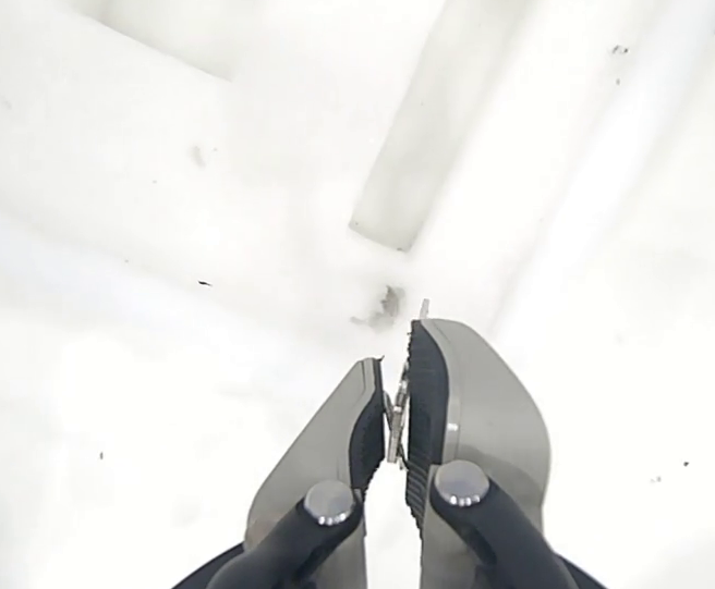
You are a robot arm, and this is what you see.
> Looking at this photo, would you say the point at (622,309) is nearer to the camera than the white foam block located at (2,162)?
No
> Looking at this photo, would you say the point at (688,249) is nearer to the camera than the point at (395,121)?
No
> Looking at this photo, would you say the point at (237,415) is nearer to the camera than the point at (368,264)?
No
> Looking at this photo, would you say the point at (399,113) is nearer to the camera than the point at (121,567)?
Yes
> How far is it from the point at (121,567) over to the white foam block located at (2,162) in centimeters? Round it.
18 cm
